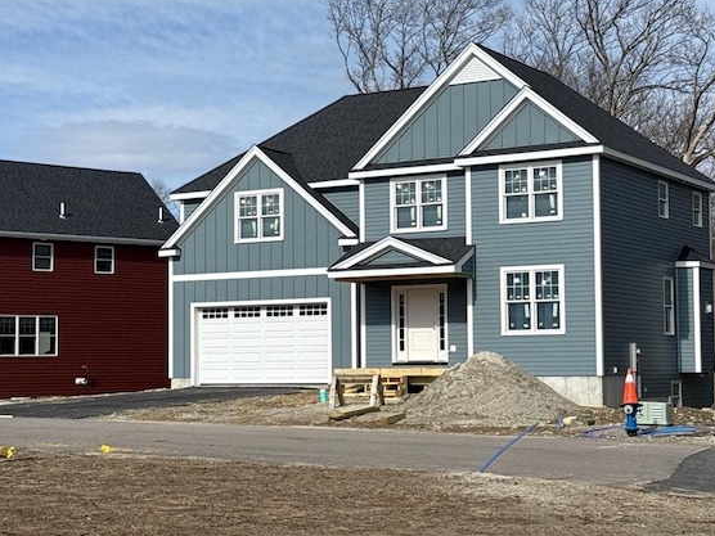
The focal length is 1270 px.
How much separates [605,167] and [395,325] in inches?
275

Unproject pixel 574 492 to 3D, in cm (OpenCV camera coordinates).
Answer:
(230, 239, 1349)

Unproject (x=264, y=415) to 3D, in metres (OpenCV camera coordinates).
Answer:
(-2.00, 3.18, 27.35)

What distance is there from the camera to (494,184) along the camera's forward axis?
104 feet

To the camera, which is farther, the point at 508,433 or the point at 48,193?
the point at 48,193

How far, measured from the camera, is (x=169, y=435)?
22.0m

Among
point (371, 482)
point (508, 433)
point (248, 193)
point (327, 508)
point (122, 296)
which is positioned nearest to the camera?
point (327, 508)

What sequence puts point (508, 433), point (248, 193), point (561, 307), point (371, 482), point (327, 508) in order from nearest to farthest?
point (327, 508) → point (371, 482) → point (508, 433) → point (561, 307) → point (248, 193)

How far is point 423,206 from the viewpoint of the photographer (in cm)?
3323

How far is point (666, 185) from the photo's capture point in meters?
34.7

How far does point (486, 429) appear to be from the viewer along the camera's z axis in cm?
2373

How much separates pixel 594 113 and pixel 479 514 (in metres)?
24.8

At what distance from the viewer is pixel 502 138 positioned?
31.6 m

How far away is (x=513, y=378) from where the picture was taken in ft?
89.8

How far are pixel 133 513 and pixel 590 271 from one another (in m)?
20.2

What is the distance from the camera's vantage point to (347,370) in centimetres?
3130

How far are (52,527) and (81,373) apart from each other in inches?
1269

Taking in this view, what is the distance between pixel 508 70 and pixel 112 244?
16.9 metres

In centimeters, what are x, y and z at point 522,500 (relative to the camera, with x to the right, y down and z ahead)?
(167, 235, 1283)

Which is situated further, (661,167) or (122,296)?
(122,296)

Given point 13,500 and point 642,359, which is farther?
point 642,359

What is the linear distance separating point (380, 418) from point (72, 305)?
62.4 ft

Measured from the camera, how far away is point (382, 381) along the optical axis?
31.2 metres
